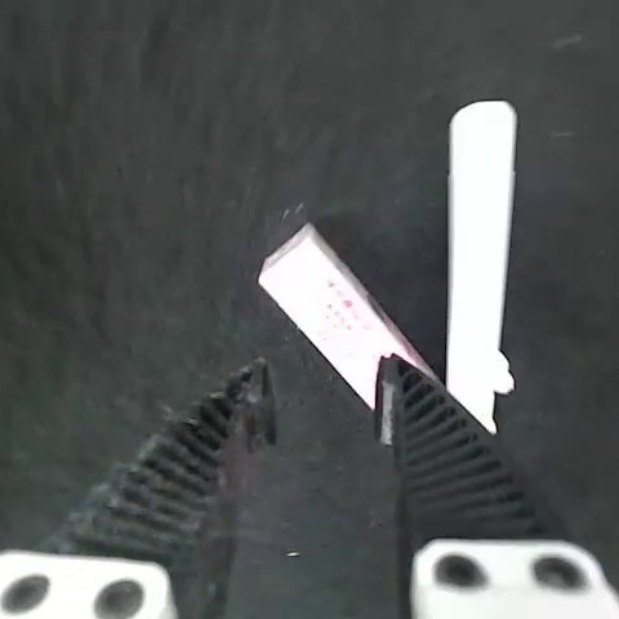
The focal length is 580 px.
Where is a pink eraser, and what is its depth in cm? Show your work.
Position in the image: (341, 311)
Opposite edges: (318, 350), (374, 301)
Span in pixels = √((374 − 318)² + (350 − 301)²) = 74 px
Actual span ≈ 1.9 cm
Distance from the camera = focal length × actual span ÷ span in pixels = 580 × 1.9 ÷ 74 = 14.9 cm
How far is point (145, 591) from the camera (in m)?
0.074
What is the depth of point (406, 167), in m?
0.147
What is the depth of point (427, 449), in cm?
10.2
